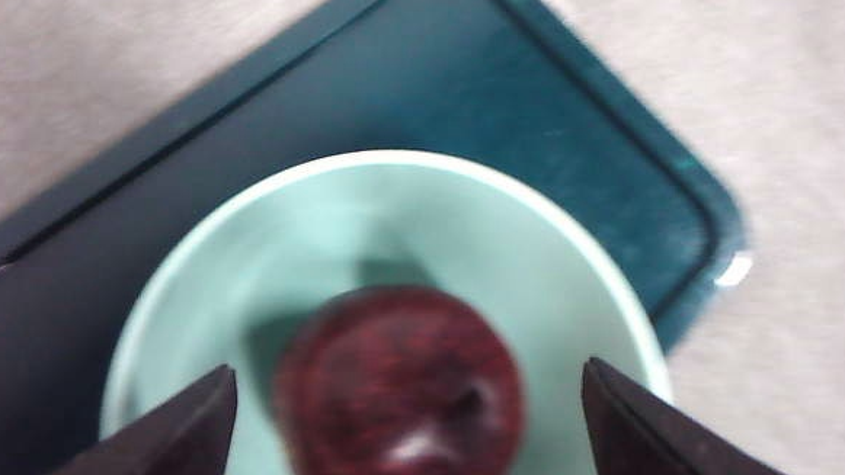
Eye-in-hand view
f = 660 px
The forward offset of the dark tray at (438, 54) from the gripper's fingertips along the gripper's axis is 0.138 m.
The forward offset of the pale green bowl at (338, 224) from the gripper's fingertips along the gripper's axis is 0.068 m.
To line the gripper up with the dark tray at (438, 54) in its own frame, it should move 0.008 m right and 0.044 m up.
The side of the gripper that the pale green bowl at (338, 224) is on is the left.
